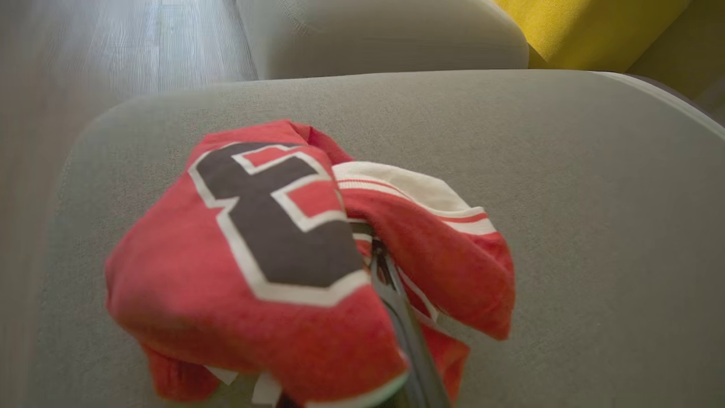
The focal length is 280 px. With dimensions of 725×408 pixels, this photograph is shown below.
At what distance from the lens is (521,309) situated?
0.690ft

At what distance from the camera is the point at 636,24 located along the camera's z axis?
537mm

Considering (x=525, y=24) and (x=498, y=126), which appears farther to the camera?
(x=525, y=24)

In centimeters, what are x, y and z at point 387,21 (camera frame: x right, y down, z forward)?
(4.9, -33.8, 51.8)

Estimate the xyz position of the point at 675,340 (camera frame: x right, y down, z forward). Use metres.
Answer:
(0.265, 0.115, 0.225)

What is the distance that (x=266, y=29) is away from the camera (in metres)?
0.505

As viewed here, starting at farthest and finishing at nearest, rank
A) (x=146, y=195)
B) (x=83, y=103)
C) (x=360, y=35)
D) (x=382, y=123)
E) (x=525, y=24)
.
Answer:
1. (x=83, y=103)
2. (x=525, y=24)
3. (x=360, y=35)
4. (x=382, y=123)
5. (x=146, y=195)

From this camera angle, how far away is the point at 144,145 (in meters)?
0.251

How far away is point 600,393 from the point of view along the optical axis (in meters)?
0.187

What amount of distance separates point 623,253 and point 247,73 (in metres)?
1.052

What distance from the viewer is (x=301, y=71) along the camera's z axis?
0.466 metres

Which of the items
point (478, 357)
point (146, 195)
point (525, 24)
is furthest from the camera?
point (525, 24)

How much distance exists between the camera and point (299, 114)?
293mm

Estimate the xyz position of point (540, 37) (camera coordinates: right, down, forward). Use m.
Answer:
(0.382, -0.356, 0.589)

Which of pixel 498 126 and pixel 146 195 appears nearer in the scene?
pixel 146 195

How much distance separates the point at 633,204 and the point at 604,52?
1.511 feet

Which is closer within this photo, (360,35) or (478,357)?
(478,357)

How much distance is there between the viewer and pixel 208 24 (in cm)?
109.7

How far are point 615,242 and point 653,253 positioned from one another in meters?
0.047

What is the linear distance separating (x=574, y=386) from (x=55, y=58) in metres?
1.382

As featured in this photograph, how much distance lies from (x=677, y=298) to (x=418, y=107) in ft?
1.036

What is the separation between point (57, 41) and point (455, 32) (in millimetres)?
1242

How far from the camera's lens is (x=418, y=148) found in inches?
11.56
